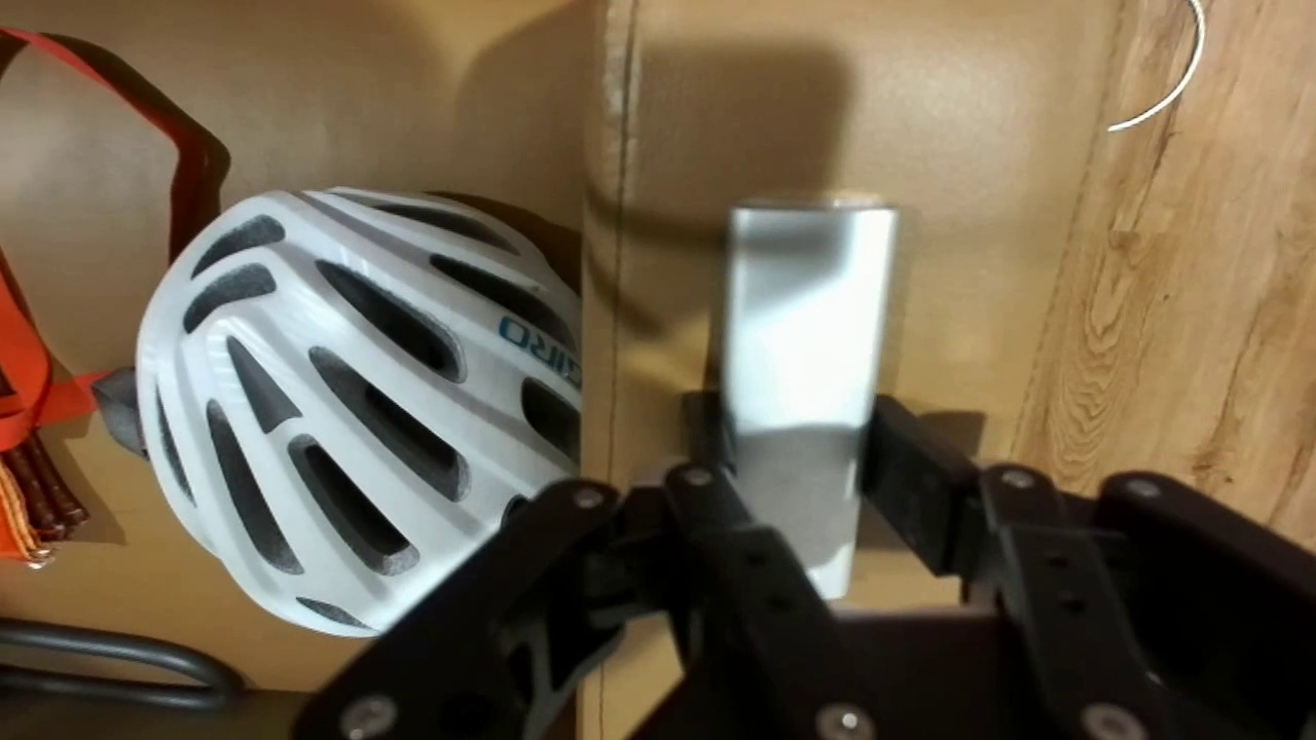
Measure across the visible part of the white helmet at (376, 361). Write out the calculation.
Real size ≈ 19.5 cm
Edge pixels: (181, 521), (526, 239)
Size in pixels = √((526 - 181)² + (521 - 239)²) = 446 px
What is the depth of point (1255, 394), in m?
1.011
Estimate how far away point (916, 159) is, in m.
0.147
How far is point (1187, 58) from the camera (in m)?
0.835
